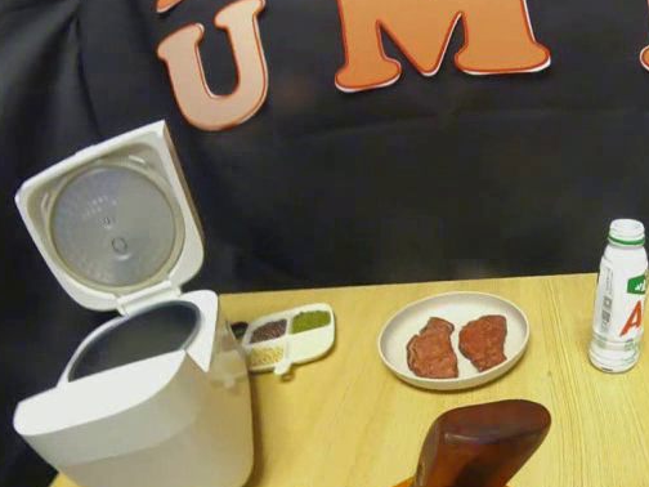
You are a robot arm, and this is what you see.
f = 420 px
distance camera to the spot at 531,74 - 56 cm
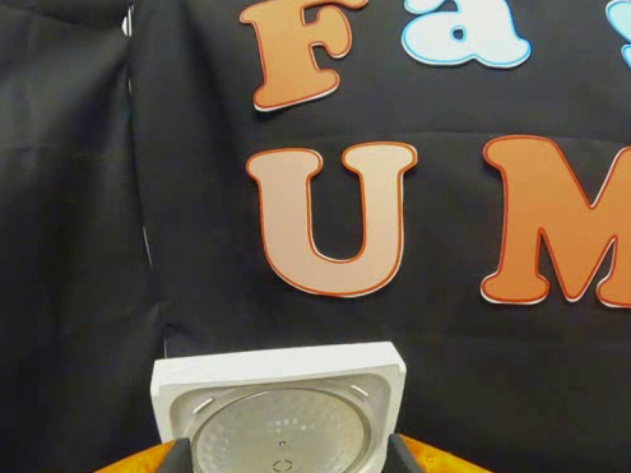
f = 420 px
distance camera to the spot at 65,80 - 69 cm
